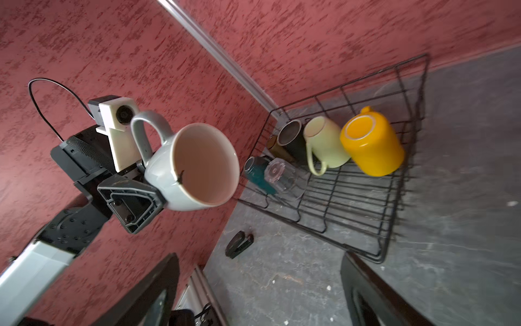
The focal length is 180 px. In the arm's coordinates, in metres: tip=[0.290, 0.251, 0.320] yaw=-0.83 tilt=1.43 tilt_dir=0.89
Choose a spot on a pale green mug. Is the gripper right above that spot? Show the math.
Pale green mug: pixel (327, 143)
Spot straight below the gripper: below the picture
Gap right in the picture ≈ 0.014 m
Gap up in the picture ≈ 0.291 m
Picture right, in the arm's axes = (cos(yaw), sin(yaw)) = (cos(-0.83), sin(-0.83)) = (0.675, -0.738)
Picture up, in the arm's axes = (-sin(yaw), cos(yaw)) = (0.738, 0.675)
Move = gap right × picture right + gap up × picture up = 0.014 × (0.675, -0.738) + 0.291 × (0.738, 0.675) = (0.224, 0.186) m
Goal = tip + move = (0.290, 0.251) + (0.224, 0.186) = (0.514, 0.437) m
Length of the move = √(0.224² + 0.186²) = 0.291 m
Lined up (within 0.02 m)? 0.291 ≥ 0.02, so no
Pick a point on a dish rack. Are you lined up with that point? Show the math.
Dish rack: pixel (352, 198)
Spot straight below the gripper: below the picture
Gap right in the picture ≈ -0.011 m
Gap up in the picture ≈ 0.225 m
Picture right, in the arm's axes = (cos(yaw), sin(yaw)) = (cos(-0.83), sin(-0.83)) = (0.675, -0.738)
Picture up, in the arm's axes = (-sin(yaw), cos(yaw)) = (0.738, 0.675)
Move = gap right × picture right + gap up × picture up = -0.011 × (0.675, -0.738) + 0.225 × (0.738, 0.675) = (0.159, 0.160) m
Goal = tip + move = (0.290, 0.251) + (0.159, 0.160) = (0.449, 0.411) m
Length of the move = √(0.159² + 0.160²) = 0.226 m
Lined up (within 0.02 m)? 0.226 ≥ 0.02, so no
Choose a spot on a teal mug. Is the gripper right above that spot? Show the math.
Teal mug: pixel (256, 176)
Spot straight below the gripper: below the picture
Gap right in the picture ≈ -0.190 m
Gap up in the picture ≈ 0.336 m
Picture right, in the arm's axes = (cos(yaw), sin(yaw)) = (cos(-0.83), sin(-0.83)) = (0.675, -0.738)
Picture up, in the arm's axes = (-sin(yaw), cos(yaw)) = (0.738, 0.675)
Move = gap right × picture right + gap up × picture up = -0.190 × (0.675, -0.738) + 0.336 × (0.738, 0.675) = (0.120, 0.367) m
Goal = tip + move = (0.290, 0.251) + (0.120, 0.367) = (0.410, 0.618) m
Length of the move = √(0.120² + 0.367²) = 0.386 m
Lined up (within 0.02 m)? 0.386 ≥ 0.02, so no
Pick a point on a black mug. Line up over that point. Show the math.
Black mug: pixel (291, 138)
Spot straight below the gripper: below the picture
Gap right in the picture ≈ -0.052 m
Gap up in the picture ≈ 0.359 m
Picture right, in the arm's axes = (cos(yaw), sin(yaw)) = (cos(-0.83), sin(-0.83)) = (0.675, -0.738)
Picture up, in the arm's axes = (-sin(yaw), cos(yaw)) = (0.738, 0.675)
Move = gap right × picture right + gap up × picture up = -0.052 × (0.675, -0.738) + 0.359 × (0.738, 0.675) = (0.230, 0.281) m
Goal = tip + move = (0.290, 0.251) + (0.230, 0.281) = (0.520, 0.532) m
Length of the move = √(0.230² + 0.281²) = 0.363 m
Lined up to begin with (within 0.02 m)? 0.363 ≥ 0.02, so no
